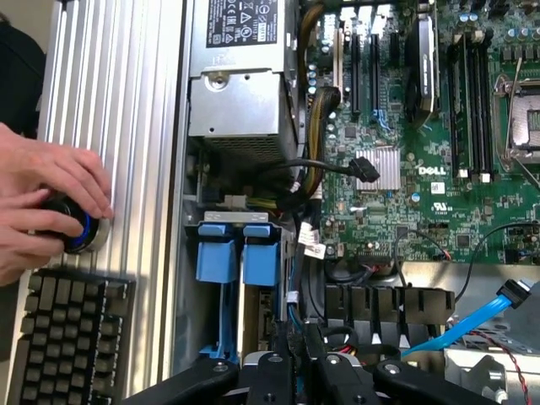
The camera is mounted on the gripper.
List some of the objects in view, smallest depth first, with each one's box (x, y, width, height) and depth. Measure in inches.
- metal power supply: [188, 0, 110, 167]; 8.9 in
- black power connector: [348, 157, 33, 25]; 11.1 in
- silver heat sink: [356, 148, 45, 43]; 13.5 in
- black keyboard: [8, 269, 127, 136]; 14.1 in
- green motherboard: [308, 0, 232, 264]; 14.5 in

